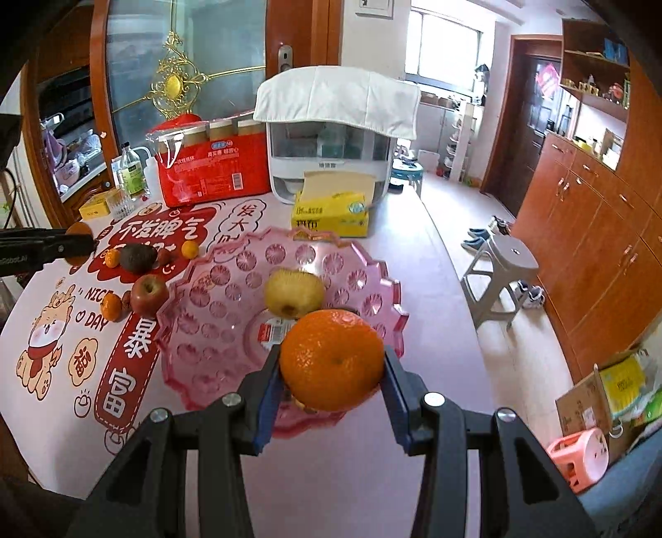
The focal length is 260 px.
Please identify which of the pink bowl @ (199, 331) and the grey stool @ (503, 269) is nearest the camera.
pink bowl

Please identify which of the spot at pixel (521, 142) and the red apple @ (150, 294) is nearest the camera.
red apple @ (150, 294)

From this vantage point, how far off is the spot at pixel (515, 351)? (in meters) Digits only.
1.072

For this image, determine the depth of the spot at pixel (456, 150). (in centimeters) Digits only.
238.4

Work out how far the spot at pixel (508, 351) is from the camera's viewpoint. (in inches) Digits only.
42.4

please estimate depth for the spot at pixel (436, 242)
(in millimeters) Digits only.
460

